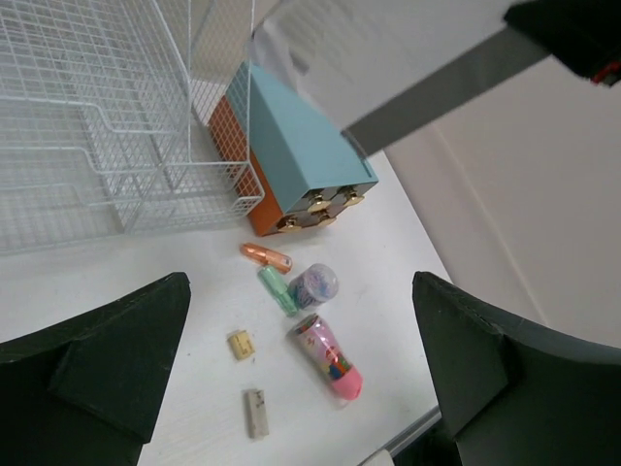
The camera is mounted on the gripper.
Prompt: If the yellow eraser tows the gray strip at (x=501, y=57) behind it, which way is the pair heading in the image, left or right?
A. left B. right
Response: A. left

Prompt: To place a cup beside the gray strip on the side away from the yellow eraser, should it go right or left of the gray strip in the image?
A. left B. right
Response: B. right

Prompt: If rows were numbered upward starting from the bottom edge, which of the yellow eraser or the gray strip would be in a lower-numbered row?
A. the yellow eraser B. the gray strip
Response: A. the yellow eraser

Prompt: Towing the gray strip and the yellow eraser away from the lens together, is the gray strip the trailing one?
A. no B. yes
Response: B. yes

